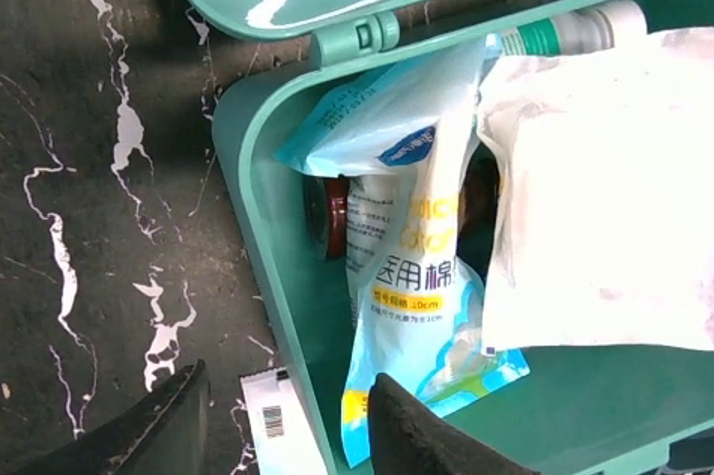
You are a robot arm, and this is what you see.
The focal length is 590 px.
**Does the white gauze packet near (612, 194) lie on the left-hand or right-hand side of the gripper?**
right

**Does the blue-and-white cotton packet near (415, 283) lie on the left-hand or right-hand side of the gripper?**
right

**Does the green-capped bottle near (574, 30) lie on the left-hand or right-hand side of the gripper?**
right

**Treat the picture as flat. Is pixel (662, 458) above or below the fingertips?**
below

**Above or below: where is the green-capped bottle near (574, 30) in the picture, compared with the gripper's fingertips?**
above

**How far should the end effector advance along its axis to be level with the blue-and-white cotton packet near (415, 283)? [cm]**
5.2 cm

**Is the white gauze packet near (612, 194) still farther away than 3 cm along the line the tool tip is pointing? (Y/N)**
Y

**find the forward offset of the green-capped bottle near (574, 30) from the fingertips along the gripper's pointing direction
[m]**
0.147 m

